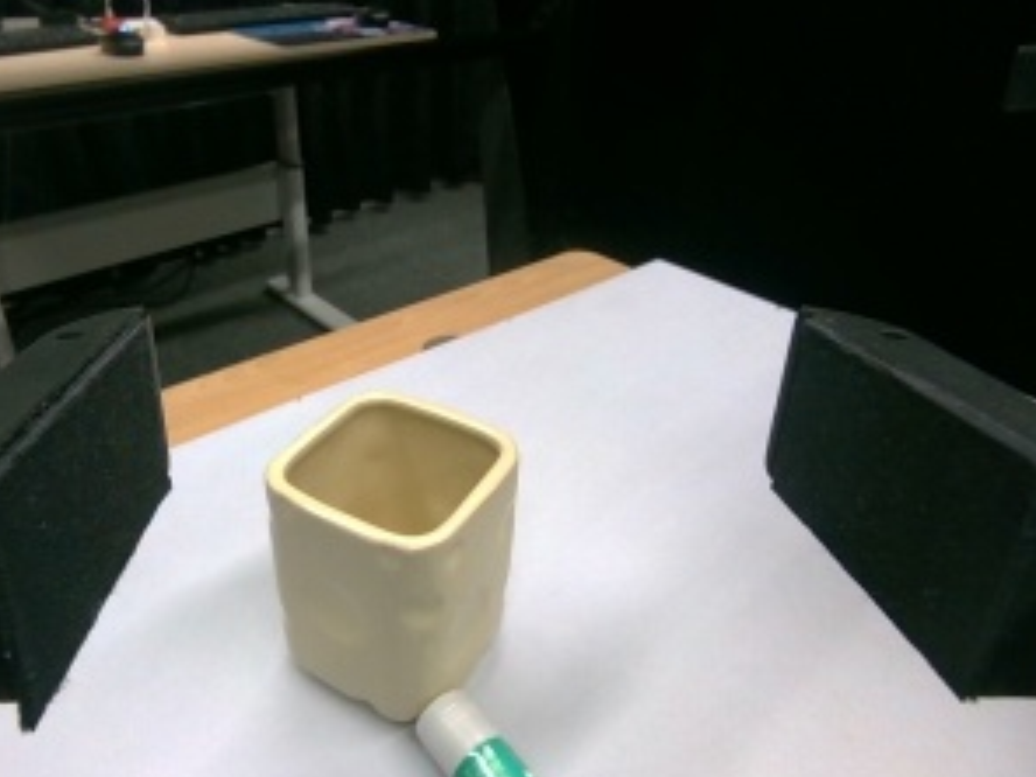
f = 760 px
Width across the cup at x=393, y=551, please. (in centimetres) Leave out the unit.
9.5
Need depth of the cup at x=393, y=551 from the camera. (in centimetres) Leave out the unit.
26.1
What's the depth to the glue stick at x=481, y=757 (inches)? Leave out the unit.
11.0
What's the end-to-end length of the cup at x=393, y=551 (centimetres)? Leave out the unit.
13.4
